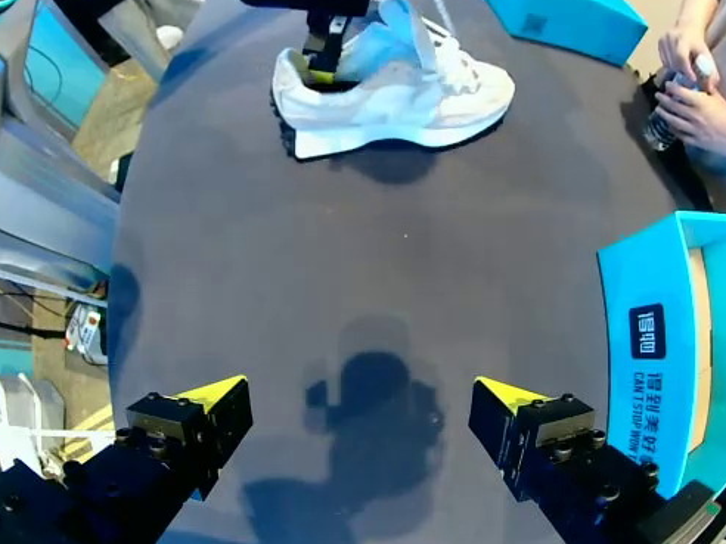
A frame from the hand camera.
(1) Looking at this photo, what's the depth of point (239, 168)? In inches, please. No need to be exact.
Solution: 14 inches
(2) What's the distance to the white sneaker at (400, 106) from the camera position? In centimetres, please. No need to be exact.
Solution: 28 centimetres
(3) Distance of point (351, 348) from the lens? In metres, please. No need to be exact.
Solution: 0.30 metres
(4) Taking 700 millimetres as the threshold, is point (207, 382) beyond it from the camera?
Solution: nope
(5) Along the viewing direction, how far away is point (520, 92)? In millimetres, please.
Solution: 358 millimetres
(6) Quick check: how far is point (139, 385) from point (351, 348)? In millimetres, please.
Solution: 279 millimetres
